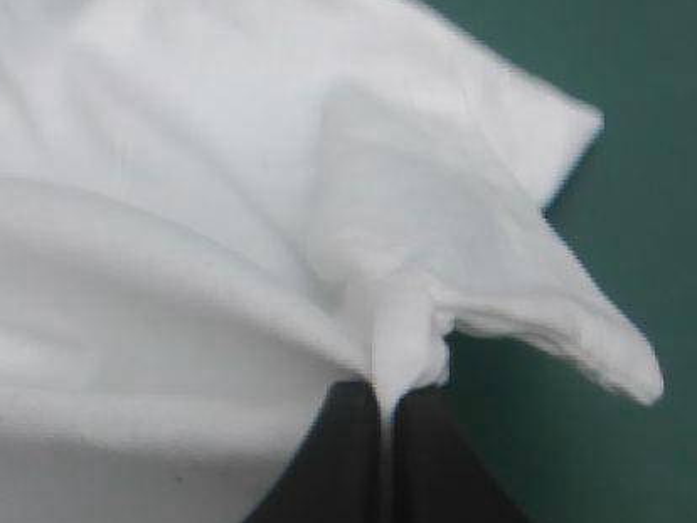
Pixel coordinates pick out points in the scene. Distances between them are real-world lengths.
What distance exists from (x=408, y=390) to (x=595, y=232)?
0.229 metres

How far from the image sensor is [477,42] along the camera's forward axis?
1.107 ft

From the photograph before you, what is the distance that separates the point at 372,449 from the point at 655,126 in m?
0.264

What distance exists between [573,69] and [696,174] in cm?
6.3

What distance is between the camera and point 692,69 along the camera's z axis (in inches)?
12.75

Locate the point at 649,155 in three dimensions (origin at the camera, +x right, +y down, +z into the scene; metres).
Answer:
(0.118, -0.042, 0.323)

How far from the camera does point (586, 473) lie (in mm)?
314

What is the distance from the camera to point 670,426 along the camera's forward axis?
311mm

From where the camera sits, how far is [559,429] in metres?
0.318

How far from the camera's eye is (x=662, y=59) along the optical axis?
32.6 cm

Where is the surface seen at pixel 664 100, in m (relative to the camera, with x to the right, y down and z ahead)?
(0.125, -0.064, 0.325)

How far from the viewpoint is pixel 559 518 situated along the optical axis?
12.36 inches

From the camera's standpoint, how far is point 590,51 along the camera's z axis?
331mm

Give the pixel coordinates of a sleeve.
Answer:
(512, 246)

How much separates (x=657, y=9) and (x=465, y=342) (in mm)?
155
